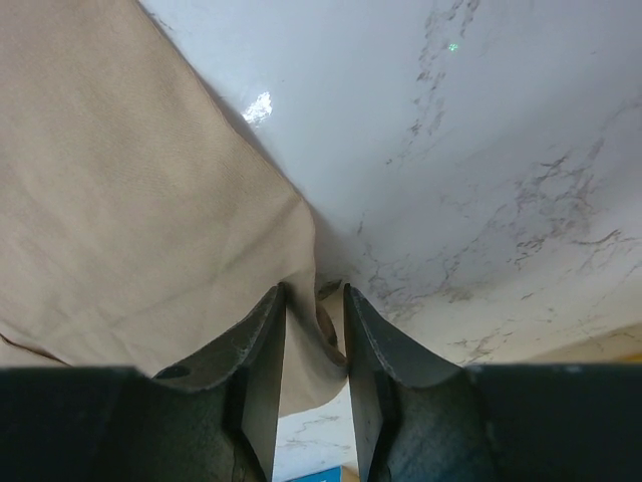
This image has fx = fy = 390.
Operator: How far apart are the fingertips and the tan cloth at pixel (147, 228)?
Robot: roughly 2.6 inches
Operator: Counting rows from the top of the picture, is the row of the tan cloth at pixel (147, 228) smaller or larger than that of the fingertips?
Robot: smaller
